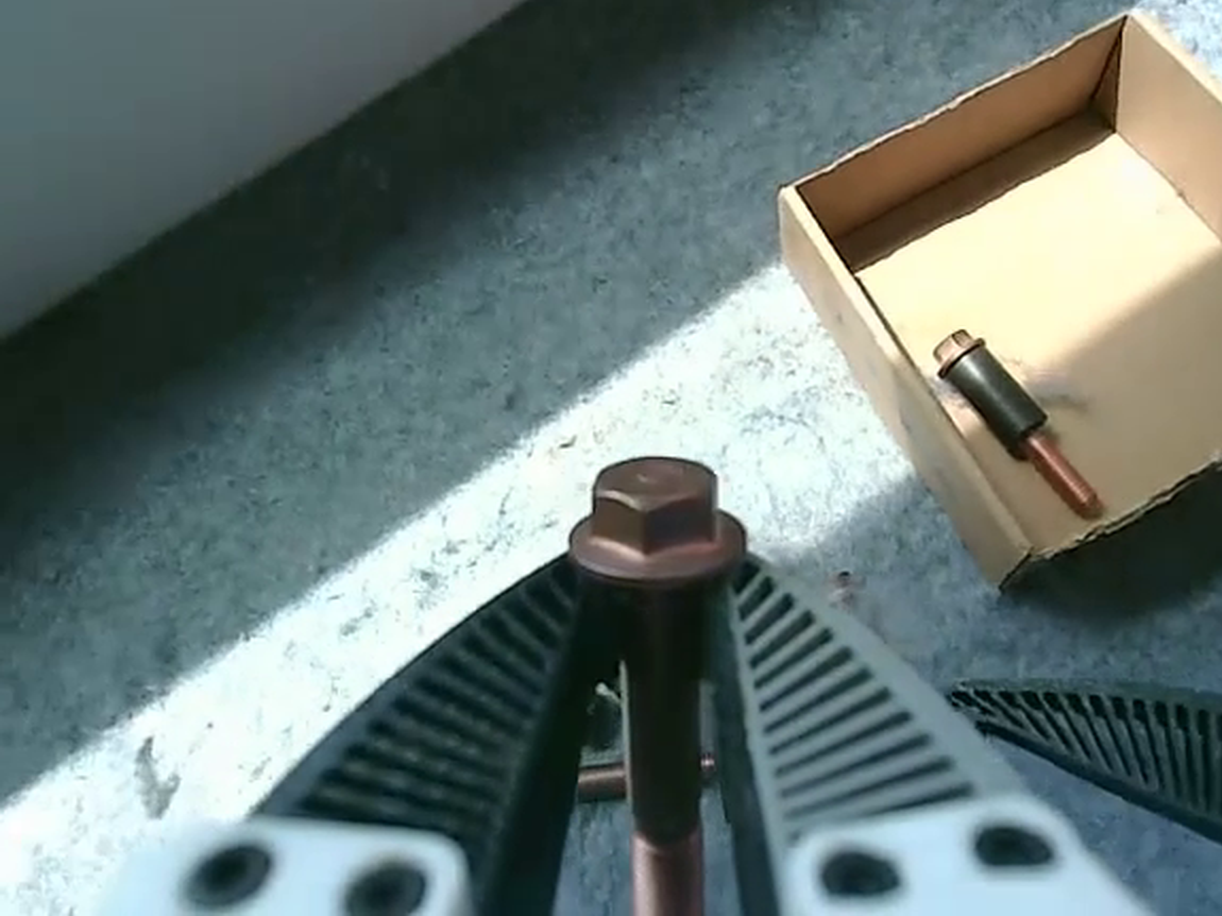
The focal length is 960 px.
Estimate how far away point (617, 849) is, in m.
0.313
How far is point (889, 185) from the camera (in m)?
0.374
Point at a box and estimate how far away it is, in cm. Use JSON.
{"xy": [1093, 213], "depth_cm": 37.7}
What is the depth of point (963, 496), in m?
0.307
